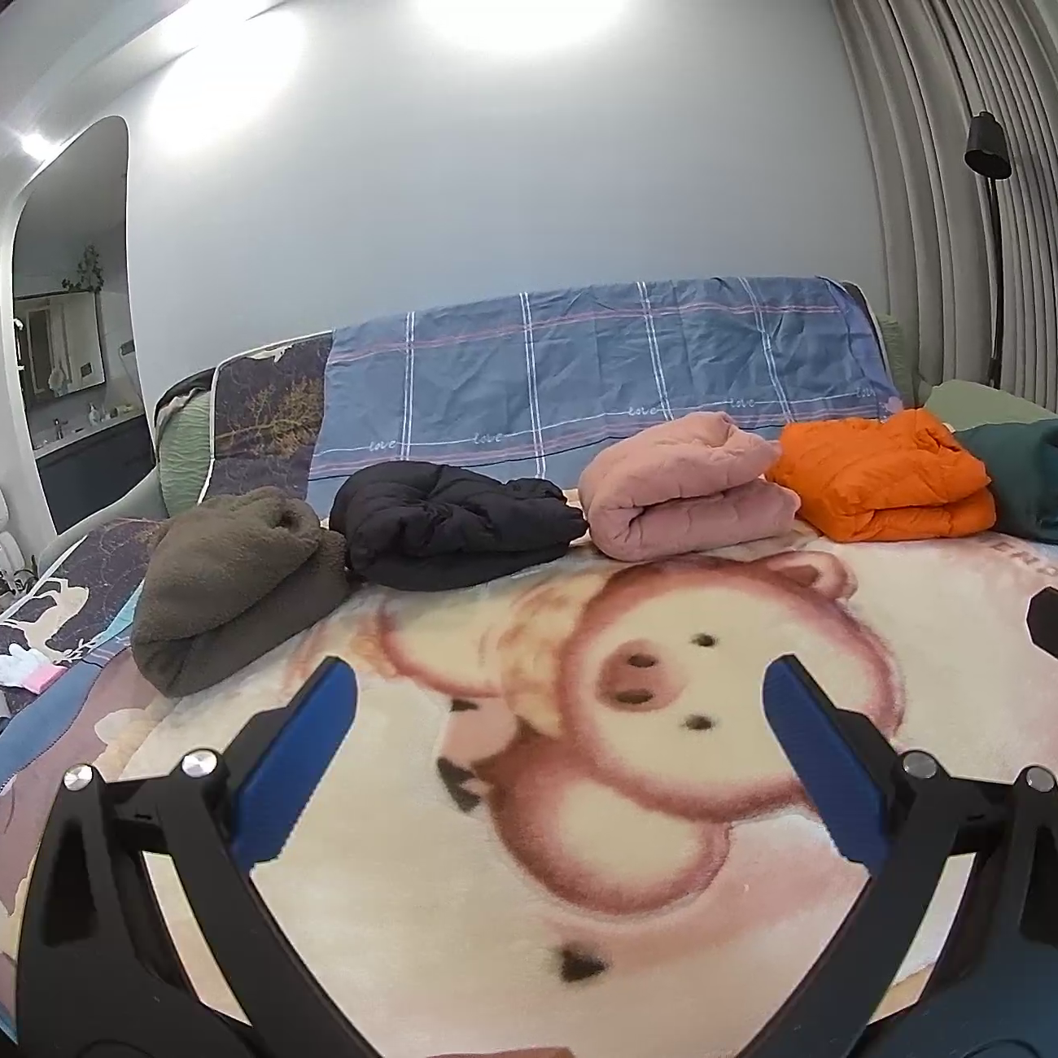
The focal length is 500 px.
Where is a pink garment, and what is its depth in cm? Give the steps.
Pixel: (680, 487)
Endpoints: (583, 506), (768, 466)
Size in pixels = sqrt((768 - 583)**2 + (506 - 466)**2) = 189 px
Physical size ~ 19.2 cm
Distance = focal length * physical size / size in pixels = 500 * 19.2 / 189 = 50.8 cm
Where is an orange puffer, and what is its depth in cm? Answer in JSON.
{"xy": [898, 479], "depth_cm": 43.0}
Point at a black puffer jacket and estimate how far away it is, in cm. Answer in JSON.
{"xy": [423, 526], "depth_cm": 46.2}
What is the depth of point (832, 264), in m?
1.307
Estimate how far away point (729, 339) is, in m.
1.171
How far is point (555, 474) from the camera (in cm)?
107.8
